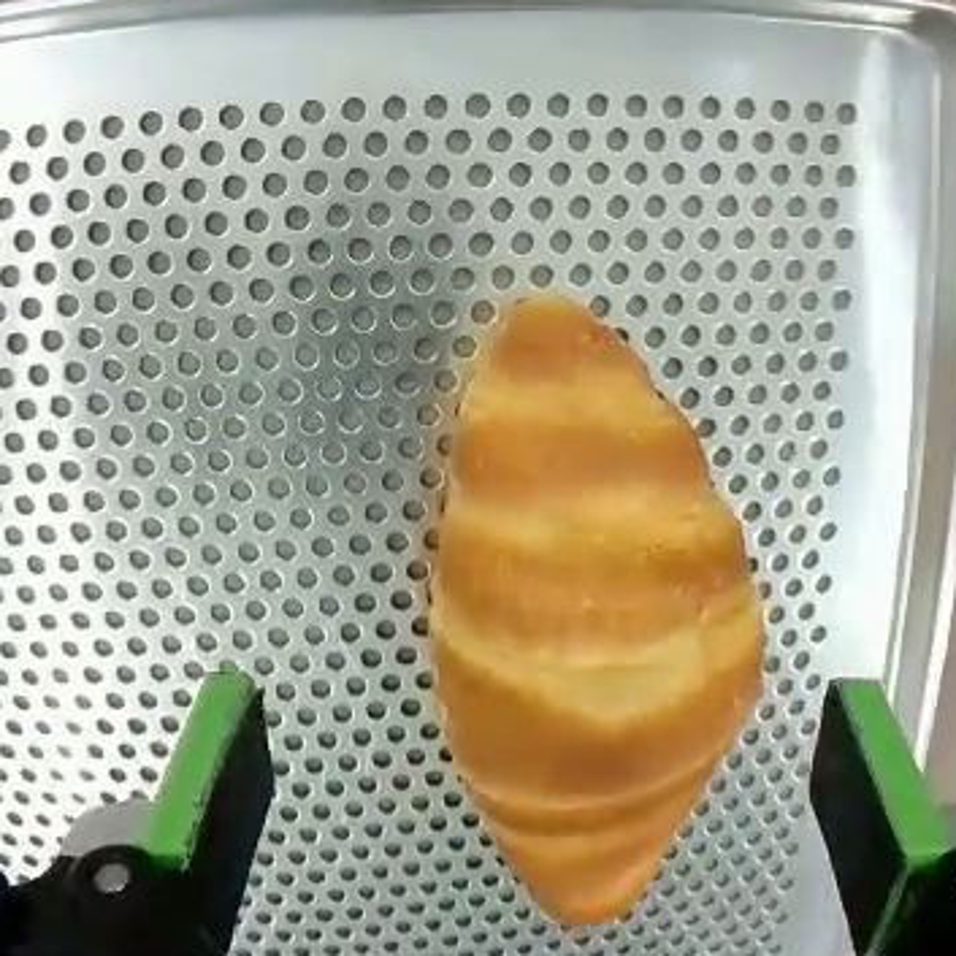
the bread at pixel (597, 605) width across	6.4 centimetres
